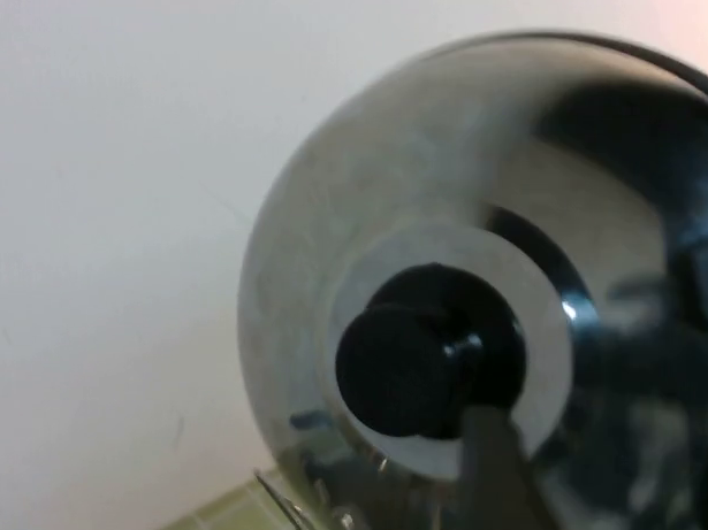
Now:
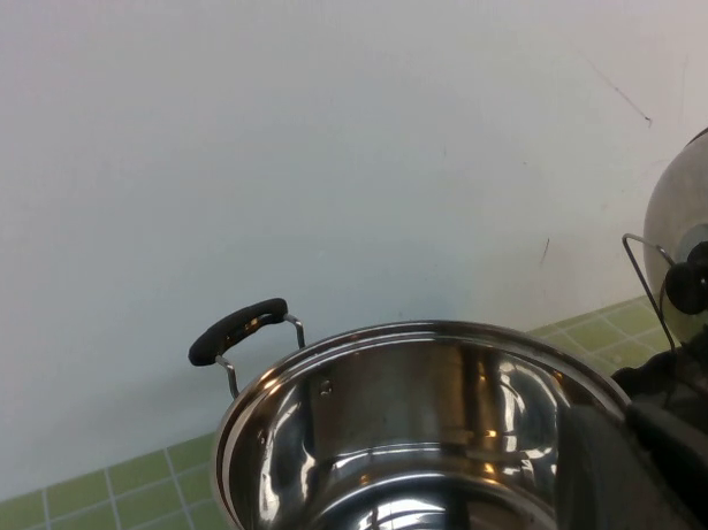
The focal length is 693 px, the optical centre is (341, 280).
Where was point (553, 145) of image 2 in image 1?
[170, 324]
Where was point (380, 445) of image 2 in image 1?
out of view
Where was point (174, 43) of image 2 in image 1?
out of view
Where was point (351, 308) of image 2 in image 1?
out of view
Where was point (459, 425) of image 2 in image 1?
out of view
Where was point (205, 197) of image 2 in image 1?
out of view
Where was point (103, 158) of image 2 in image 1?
out of view
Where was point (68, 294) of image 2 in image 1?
out of view
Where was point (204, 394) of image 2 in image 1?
out of view
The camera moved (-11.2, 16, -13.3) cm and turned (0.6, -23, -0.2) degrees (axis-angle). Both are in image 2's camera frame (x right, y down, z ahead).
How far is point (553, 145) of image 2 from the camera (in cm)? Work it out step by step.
Match in image 1: (170, 324)
Lens distortion: small
Corrected for the turn = (170, 324) rotated by (-0.6, 23, 0.2) degrees = (452, 330)
Disparity in y = 330 - 145 = 185 px
Pixels from centre = 330 - 280 = 50 px
Depth = (focal length × move down - pixels from centre × move ahead) / disparity = (693 × 16 - 50 × (-13.3)) / 185 = (11088 - (-665)) / 185 = 11753 / 185 = 63.5 cm
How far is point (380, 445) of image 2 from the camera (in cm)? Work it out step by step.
Match in image 1: out of view, so can't triangulate
Estimated depth ≈ 50.6 cm
